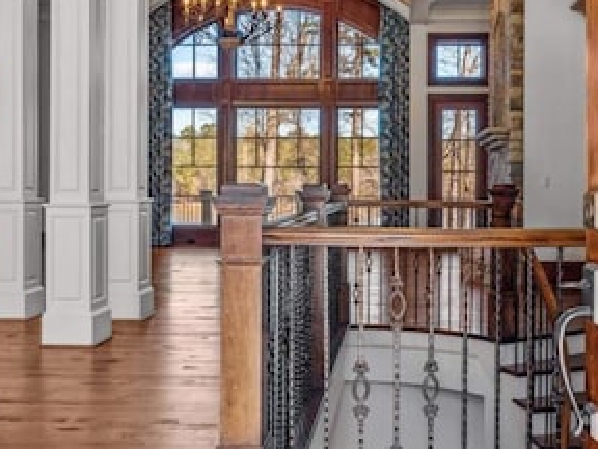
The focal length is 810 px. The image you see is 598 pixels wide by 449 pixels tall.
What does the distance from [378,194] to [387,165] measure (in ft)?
1.74

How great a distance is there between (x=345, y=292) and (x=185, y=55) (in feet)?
29.0

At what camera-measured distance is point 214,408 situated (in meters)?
3.76

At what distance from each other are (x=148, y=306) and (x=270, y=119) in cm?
750

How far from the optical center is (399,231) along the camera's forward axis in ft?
7.77

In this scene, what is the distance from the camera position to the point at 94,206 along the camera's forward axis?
17.6 feet

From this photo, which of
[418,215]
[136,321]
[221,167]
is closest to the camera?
[136,321]

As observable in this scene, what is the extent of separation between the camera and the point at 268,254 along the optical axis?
2.47 metres

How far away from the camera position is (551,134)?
7.03 metres

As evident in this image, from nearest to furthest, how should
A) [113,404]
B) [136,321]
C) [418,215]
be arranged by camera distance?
[113,404] < [136,321] < [418,215]

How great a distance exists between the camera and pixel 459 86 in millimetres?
12032

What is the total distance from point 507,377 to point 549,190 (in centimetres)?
201

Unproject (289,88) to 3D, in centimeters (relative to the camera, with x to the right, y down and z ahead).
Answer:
(-13, -224, 1329)

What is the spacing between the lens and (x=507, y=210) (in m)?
6.47

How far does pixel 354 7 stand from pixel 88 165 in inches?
338

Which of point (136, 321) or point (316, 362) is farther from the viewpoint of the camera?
point (136, 321)

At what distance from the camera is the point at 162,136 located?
1347 centimetres

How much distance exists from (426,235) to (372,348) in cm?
408

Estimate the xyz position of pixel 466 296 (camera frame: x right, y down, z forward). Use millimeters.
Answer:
(894, 381, 4242)

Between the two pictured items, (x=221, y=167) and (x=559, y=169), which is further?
(x=221, y=167)

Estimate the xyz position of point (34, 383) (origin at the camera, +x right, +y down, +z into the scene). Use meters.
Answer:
(-1.34, 0.81, 4.32)

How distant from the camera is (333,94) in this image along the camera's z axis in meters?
13.1

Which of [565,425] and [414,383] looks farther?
[414,383]
